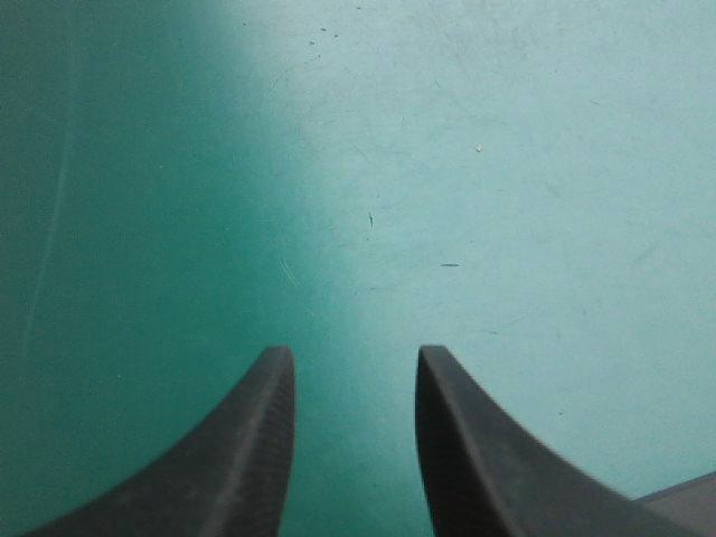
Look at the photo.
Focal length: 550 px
**Find the depth of point (660, 201). (in cm) Digits only.**
28.7

**closer to camera: point (361, 297) or point (248, 404)?**
point (248, 404)

**Estimate depth: point (476, 255). (in cm) Digits only.**
28.7

**quick q: point (556, 443) farther from cam than point (260, 489)? Return a boolean.**
true

**Need depth of point (379, 227) from the camera. (in cm) Digits only.**
30.1

**Find the real distance, not the image one, between point (248, 404) and point (260, 489). (in cm) Digits only.**
1.3

